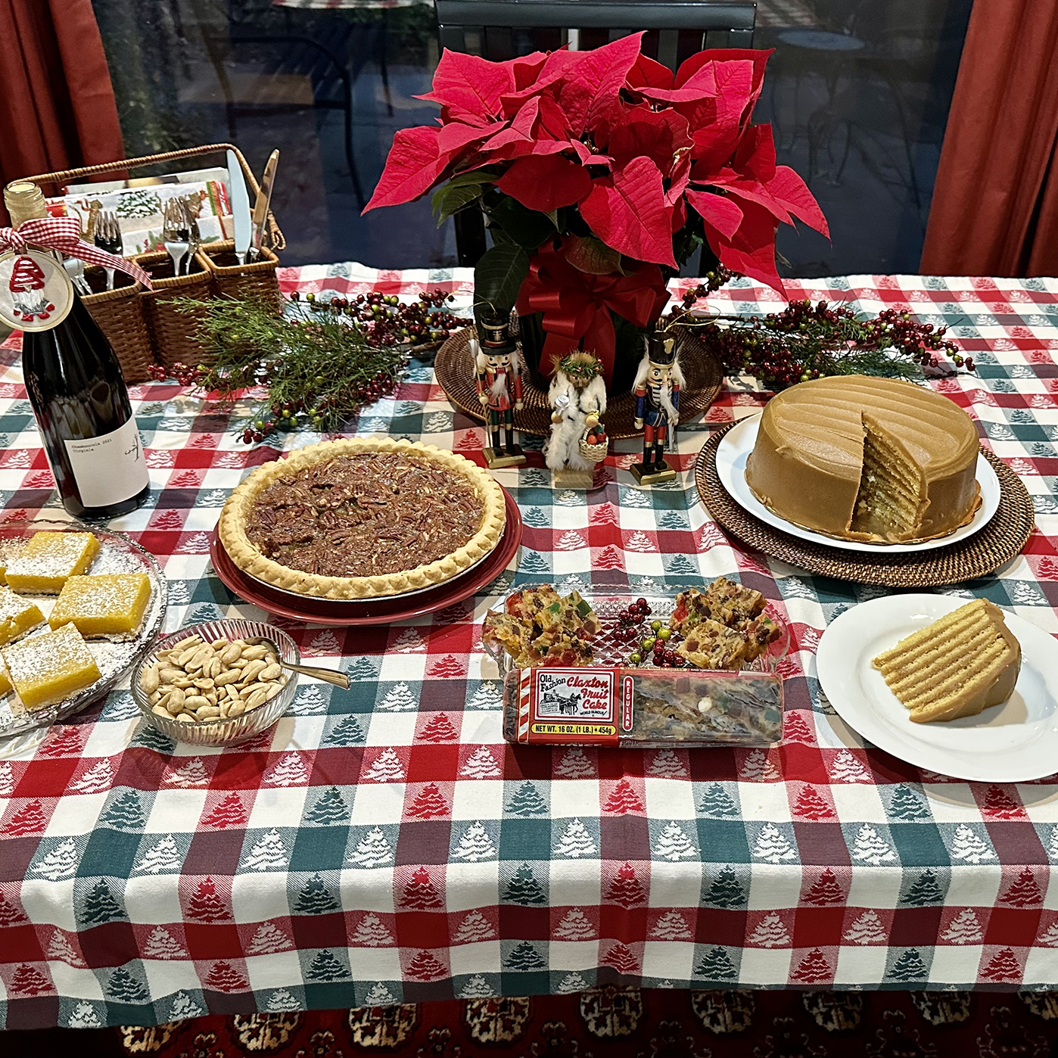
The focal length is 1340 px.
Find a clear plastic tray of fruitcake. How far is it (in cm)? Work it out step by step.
Pixel: (639, 666)
Opposite edges: (487, 654), (775, 669)
Size in the image = √((775 - 487)² + (669 - 654)²) = 288 px
True size ≈ 22.9 cm
Distance from the camera = focal length × true size / size in the image = 1340 × 22.9 / 288 = 106.5 cm
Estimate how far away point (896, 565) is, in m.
1.21
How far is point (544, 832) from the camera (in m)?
0.98
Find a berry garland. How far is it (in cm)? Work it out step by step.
Pixel: (309, 354)
Opposite edges: (157, 378), (466, 324)
Size in the image = √((466 - 157)² + (378 - 324)²) = 314 px
True size ≈ 34.0 cm
Distance from the camera = focal length × true size / size in the image = 1340 × 34.0 / 314 = 145.1 cm
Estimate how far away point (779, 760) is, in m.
1.04
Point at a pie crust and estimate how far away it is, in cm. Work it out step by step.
Pixel: (357, 583)
Opposite edges: (218, 531), (502, 516)
Size in the image = √((502 - 218)² + (531 - 516)²) = 284 px
True size ≈ 24.8 cm
Distance from the camera = focal length × true size / size in the image = 1340 × 24.8 / 284 = 117.0 cm
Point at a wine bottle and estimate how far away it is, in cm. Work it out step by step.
Pixel: (74, 386)
Opposite edges: (10, 186), (113, 516)
Size in the image = √((113 - 10)² + (516 - 186)²) = 346 px
True size ≈ 31.2 cm
Distance from the camera = focal length × true size / size in the image = 1340 × 31.2 / 346 = 120.8 cm
